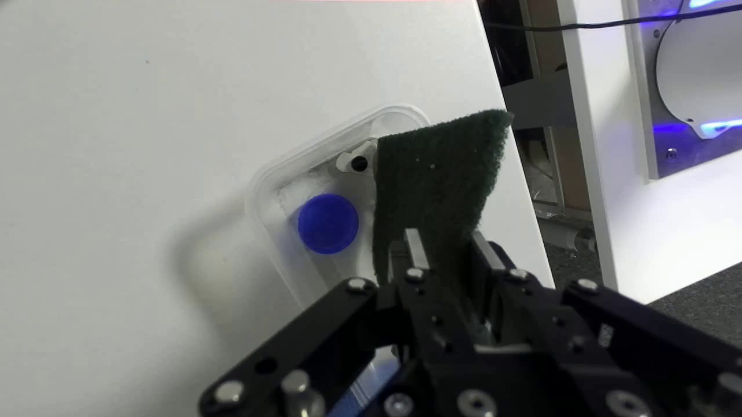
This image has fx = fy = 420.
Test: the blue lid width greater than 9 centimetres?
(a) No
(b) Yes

a

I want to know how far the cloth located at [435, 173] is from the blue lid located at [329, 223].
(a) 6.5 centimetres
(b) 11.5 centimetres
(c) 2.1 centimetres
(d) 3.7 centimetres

b

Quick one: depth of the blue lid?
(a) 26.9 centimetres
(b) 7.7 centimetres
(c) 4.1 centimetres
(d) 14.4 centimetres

a

